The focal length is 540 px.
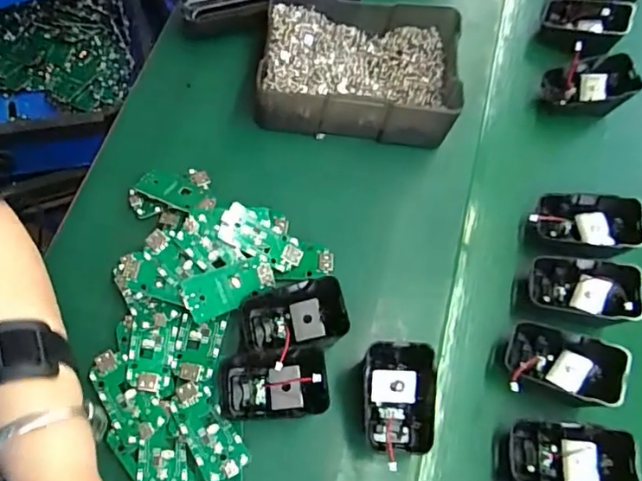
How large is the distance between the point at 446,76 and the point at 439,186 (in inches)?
3.99

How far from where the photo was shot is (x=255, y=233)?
1.301 ft

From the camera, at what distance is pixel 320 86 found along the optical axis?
0.471 meters

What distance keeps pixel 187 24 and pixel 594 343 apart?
0.418m

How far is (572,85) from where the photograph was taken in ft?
1.742

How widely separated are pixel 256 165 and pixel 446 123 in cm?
15.4

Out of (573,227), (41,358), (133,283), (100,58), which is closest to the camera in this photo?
(41,358)

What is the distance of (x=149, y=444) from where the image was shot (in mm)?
324

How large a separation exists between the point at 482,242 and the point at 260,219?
180 mm

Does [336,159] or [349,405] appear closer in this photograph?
[349,405]

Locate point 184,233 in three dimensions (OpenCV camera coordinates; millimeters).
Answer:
(-99, -5, 380)

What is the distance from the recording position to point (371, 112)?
0.451m

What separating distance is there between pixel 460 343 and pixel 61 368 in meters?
0.283

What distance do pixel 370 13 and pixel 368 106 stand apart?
10.3 centimetres

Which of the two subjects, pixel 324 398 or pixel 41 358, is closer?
pixel 41 358

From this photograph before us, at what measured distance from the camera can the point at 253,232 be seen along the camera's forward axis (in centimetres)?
39.6

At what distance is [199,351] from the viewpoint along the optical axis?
36.1 cm

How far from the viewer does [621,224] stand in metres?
0.452

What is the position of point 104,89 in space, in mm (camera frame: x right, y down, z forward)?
(-268, -185, 644)

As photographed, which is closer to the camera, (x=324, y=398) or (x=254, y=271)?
(x=324, y=398)

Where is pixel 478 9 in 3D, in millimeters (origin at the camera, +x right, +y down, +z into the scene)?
(144, -220, 579)

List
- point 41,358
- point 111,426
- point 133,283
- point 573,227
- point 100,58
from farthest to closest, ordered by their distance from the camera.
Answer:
point 100,58, point 573,227, point 133,283, point 111,426, point 41,358

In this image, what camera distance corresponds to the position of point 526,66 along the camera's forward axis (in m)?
0.580
